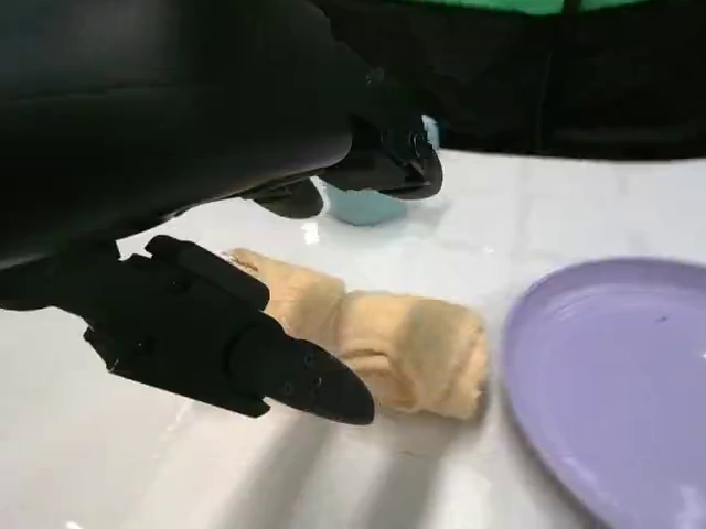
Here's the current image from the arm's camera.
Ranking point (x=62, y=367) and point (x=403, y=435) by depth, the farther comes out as point (x=62, y=367).
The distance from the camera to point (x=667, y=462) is 213 millimeters.
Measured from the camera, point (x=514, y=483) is 217 millimeters away.
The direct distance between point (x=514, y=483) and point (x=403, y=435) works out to 61 millimeters.
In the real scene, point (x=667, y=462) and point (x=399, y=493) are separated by 134 millimeters, point to point.
